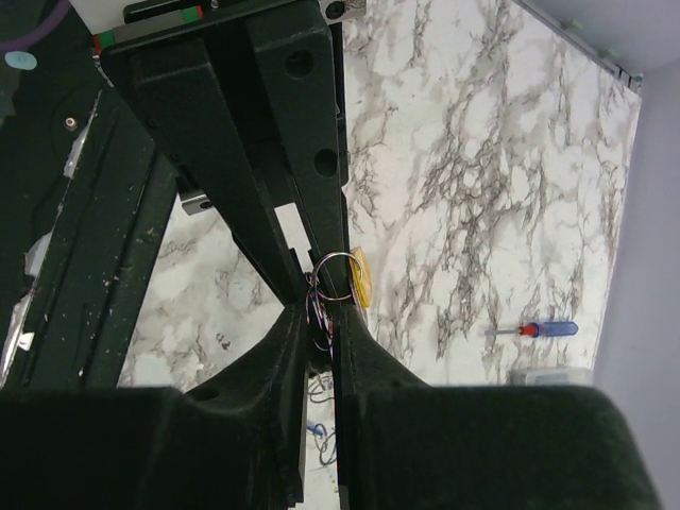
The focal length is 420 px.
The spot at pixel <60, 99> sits thirty-nine centimetres from the camera.
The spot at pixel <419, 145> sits fifty-six centimetres from the camera.
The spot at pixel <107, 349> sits forty-one centimetres from the camera.
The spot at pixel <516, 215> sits sixty-three centimetres from the camera.
